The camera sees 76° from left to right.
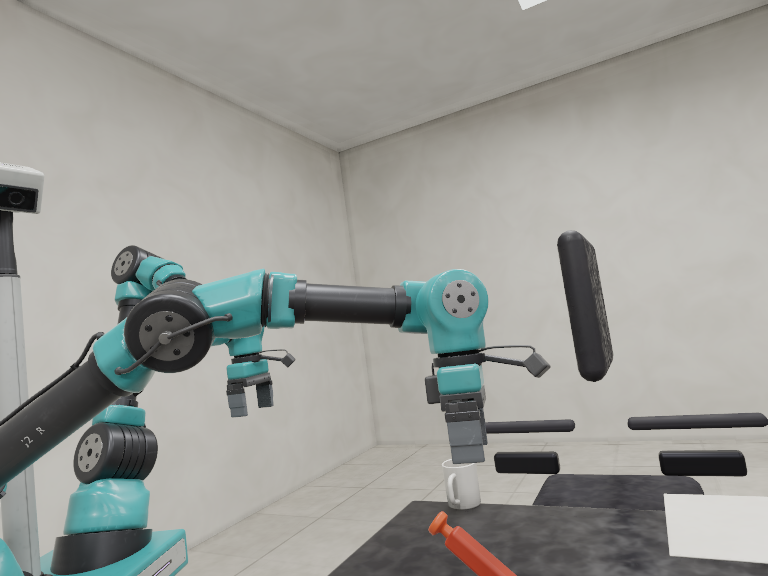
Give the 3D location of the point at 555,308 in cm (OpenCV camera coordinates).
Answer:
(156.6, 18.7, 449.0)

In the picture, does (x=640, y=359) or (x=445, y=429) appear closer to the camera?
(x=640, y=359)

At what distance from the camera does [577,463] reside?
378.7cm

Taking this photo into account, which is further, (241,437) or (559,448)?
(559,448)

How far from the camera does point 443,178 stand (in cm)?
502.0

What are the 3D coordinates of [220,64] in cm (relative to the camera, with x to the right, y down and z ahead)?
(-120.0, -164.1, 360.9)

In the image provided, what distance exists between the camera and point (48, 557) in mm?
1040

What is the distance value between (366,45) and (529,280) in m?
2.476

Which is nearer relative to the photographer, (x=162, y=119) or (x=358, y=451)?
(x=162, y=119)

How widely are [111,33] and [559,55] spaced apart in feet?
11.099

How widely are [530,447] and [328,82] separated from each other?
3.617 m

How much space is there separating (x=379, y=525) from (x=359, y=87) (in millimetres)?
3413

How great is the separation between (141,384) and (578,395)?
433.6 cm

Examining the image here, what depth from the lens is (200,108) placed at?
12.595 feet

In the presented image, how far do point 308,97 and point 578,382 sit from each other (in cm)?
346.1

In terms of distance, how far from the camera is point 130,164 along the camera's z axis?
3209 millimetres

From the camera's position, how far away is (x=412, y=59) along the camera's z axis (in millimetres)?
3894

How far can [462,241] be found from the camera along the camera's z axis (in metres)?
4.915

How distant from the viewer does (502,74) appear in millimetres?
4334

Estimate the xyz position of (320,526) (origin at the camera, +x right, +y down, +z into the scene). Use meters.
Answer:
(-0.416, 1.561, 3.218)

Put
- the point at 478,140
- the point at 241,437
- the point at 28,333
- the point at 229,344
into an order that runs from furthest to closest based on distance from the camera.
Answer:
the point at 478,140 → the point at 241,437 → the point at 28,333 → the point at 229,344

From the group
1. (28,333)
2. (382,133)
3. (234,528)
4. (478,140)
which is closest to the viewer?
(28,333)

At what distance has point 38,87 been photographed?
2.769m
